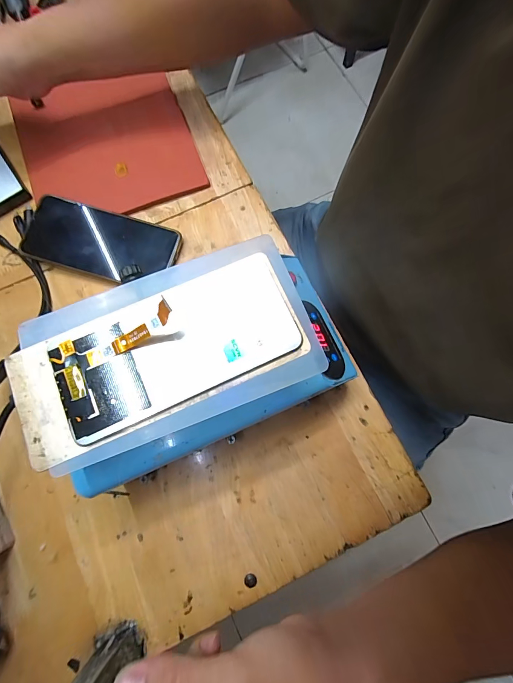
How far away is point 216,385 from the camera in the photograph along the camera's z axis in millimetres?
217

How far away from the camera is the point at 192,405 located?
216 mm

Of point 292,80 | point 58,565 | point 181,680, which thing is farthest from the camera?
point 292,80

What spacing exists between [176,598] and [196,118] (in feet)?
1.757

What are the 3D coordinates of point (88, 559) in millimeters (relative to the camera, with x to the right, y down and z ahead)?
(-156, 203, 313)

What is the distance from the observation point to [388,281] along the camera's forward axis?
366 millimetres

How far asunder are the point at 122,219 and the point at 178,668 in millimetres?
388

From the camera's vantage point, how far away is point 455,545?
308 mm

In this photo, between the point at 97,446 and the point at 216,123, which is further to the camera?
the point at 216,123

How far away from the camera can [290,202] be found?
130.7 cm

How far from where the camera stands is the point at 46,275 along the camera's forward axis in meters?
0.383

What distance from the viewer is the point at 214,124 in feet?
1.401

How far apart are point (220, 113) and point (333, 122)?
414 mm

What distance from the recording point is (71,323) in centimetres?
22.8

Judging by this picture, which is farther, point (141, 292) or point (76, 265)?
point (76, 265)

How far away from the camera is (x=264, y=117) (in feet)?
4.028

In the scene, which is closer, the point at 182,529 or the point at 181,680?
the point at 181,680

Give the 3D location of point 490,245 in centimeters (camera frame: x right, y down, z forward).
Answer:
(17.5, -7.2, 25.2)

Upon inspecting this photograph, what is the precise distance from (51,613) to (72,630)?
0.077ft

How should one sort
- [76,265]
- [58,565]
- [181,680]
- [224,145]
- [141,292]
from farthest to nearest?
[224,145] > [76,265] > [58,565] > [141,292] > [181,680]

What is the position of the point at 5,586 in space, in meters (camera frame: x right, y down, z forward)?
(-0.229, 0.224, 0.308)

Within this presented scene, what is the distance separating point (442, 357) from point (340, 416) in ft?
0.394

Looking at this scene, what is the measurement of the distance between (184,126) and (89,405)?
0.375 m
